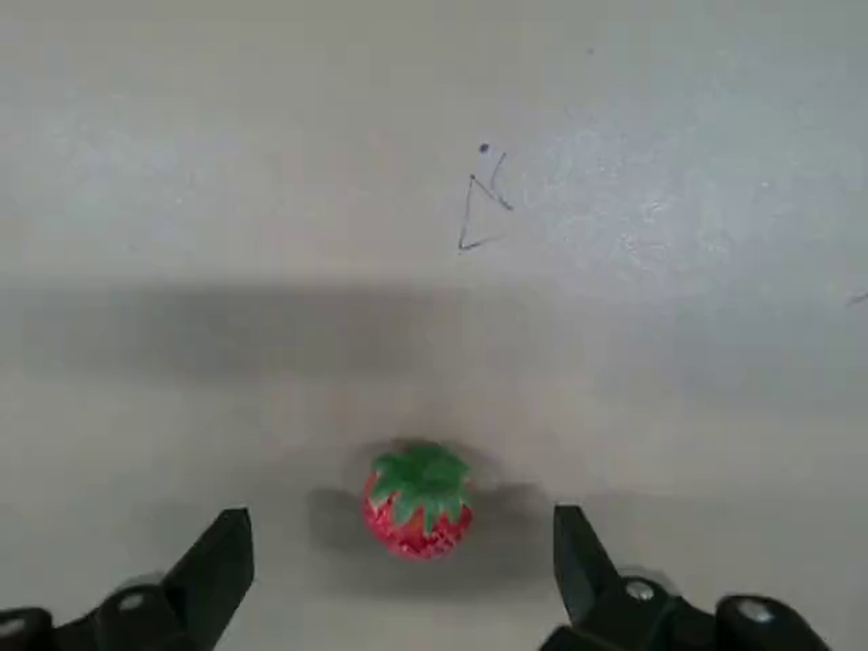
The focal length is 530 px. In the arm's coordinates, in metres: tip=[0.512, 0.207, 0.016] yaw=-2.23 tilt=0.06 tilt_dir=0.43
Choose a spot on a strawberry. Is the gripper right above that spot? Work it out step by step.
Strawberry: at (417, 499)
Spot straight below the gripper: (407, 511)
Error right in the image: about 0.004 m
Error up in the image: about 0.008 m
Image right, in the arm's axes = (cos(yaw), sin(yaw)) = (cos(-2.23), sin(-2.23)) = (-0.612, -0.790)
Image up, in the arm's axes = (-sin(yaw), cos(yaw)) = (0.790, -0.612)
Move = error right * image right + error up * image up = 0.004 * (-0.612, -0.790) + 0.008 * (0.790, -0.612) = (0.004, -0.008) m
New position = tip + move = (0.512, 0.207) + (0.004, -0.008) = (0.516, 0.199) m
Length of the move = sqrt(0.004^2 + (-0.008)^2) = 0.009 m
Lined up (within 0.02 m)? 0.009 < 0.02, so yes
